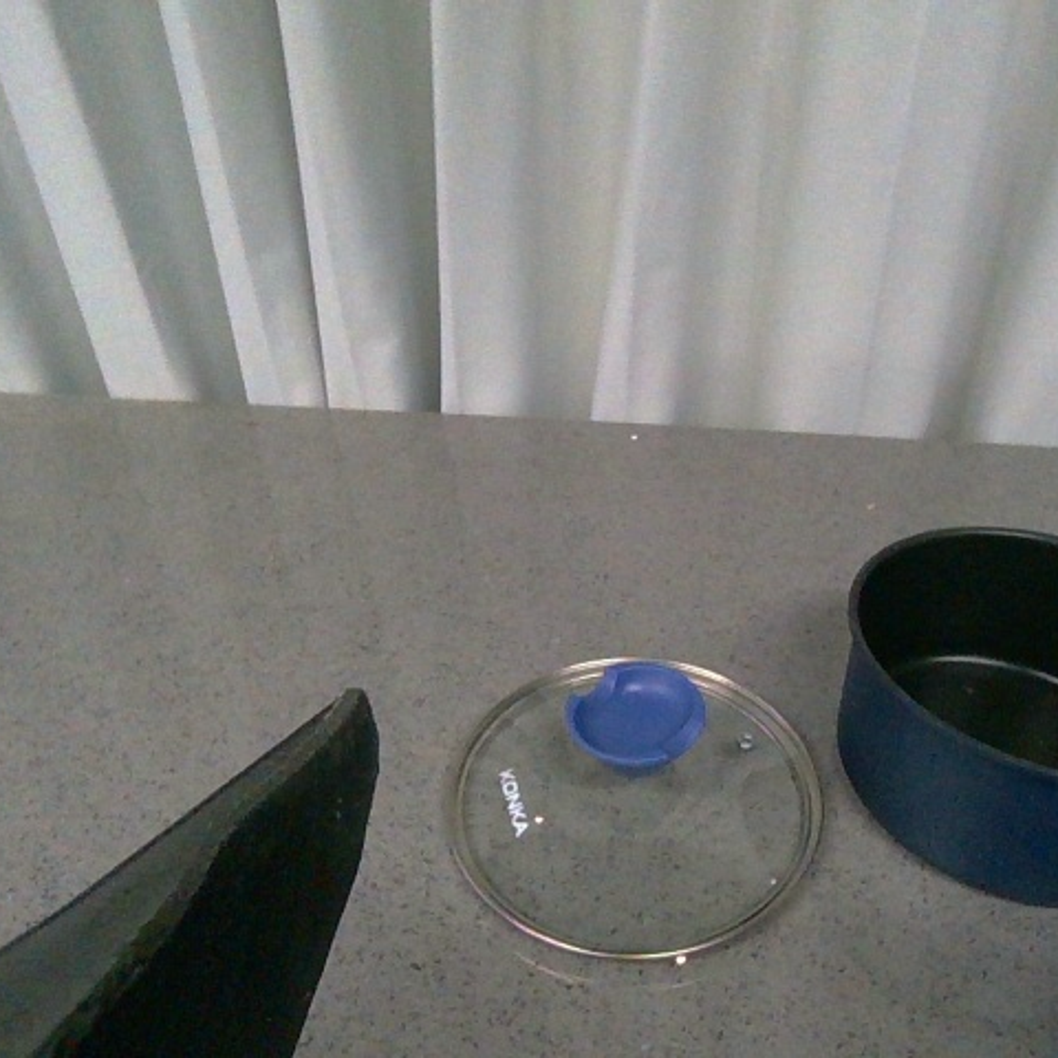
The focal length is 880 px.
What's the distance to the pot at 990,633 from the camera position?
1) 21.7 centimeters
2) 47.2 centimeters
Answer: 2)
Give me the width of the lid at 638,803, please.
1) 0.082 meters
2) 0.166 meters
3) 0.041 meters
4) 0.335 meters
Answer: 2)
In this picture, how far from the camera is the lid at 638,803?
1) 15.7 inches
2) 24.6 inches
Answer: 1)
